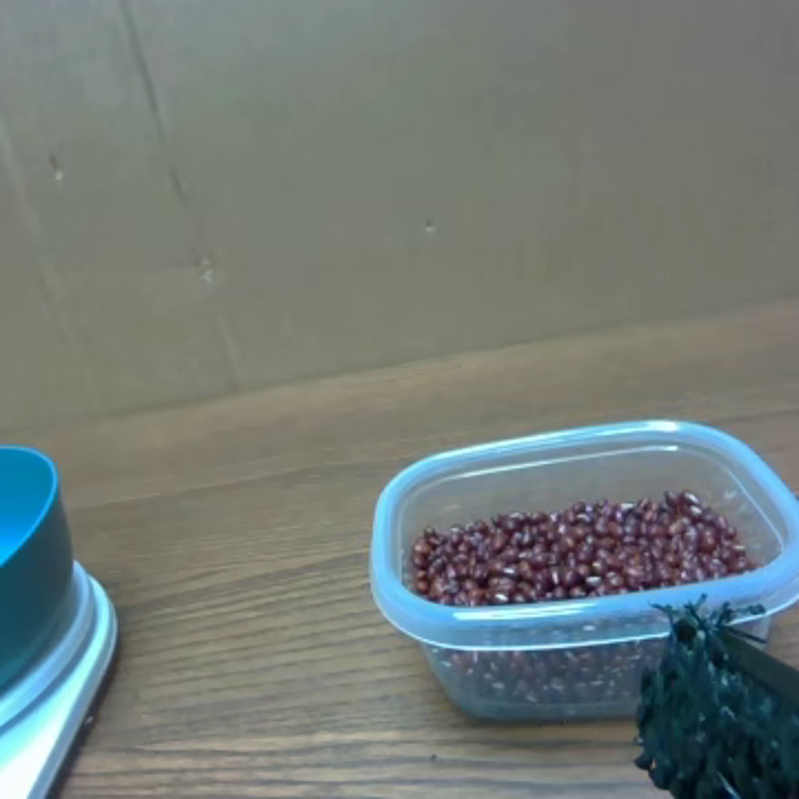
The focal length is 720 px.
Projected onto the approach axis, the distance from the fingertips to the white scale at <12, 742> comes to 5.8in.
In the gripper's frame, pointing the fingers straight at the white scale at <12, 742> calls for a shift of 5.2in left and 7.7in down.
